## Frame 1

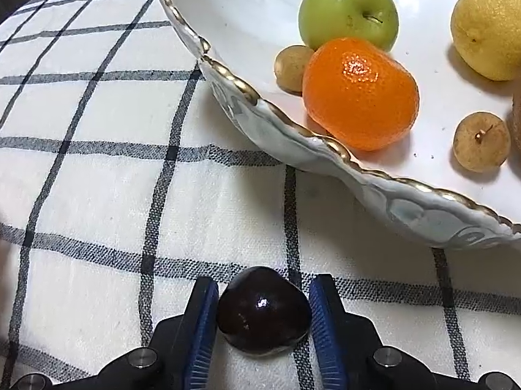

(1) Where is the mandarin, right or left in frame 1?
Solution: right
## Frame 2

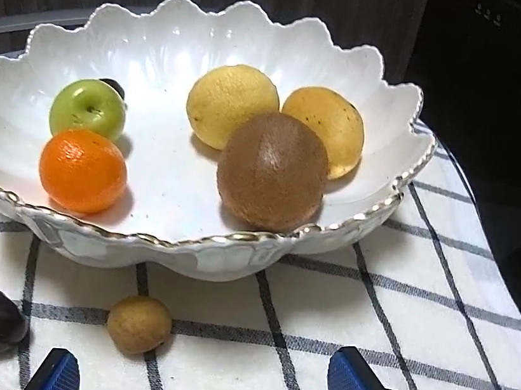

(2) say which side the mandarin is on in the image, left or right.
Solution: left
